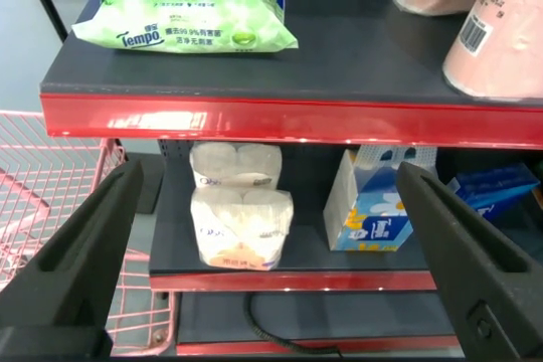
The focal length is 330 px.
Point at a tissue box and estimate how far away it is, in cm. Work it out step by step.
Location: (241, 216)
Edges: (194, 225), (288, 231)
Size in the image = √((288 - 194)² + (231 - 225)²) = 94 px
Physical size ≈ 16.1 cm
Distance = focal length · physical size / size in the image = 330 · 16.1 / 94 = 56.5 cm
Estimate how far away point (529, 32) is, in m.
0.26
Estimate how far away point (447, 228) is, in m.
0.10
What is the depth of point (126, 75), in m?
0.31
